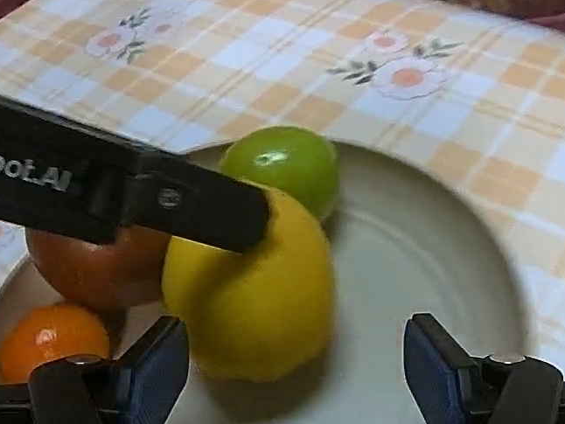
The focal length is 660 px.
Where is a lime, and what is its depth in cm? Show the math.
Position in the image: (283, 169)
Edge pixels: (240, 139), (338, 187)
Size in pixels = sqrt((338 - 240)^2 + (187 - 139)^2) = 109 px
True size ≈ 4.1 cm
Depth = focal length * true size / size in pixels = 660 * 4.1 / 109 = 24.8 cm
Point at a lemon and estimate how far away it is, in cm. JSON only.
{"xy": [257, 300], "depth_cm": 18.2}
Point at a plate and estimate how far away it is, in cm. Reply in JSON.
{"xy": [441, 230], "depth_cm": 22.9}
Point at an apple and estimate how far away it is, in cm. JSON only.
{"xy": [100, 265], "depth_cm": 21.6}
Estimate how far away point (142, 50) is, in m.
0.41
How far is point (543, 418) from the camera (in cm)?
7.7
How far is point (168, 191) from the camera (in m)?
0.14
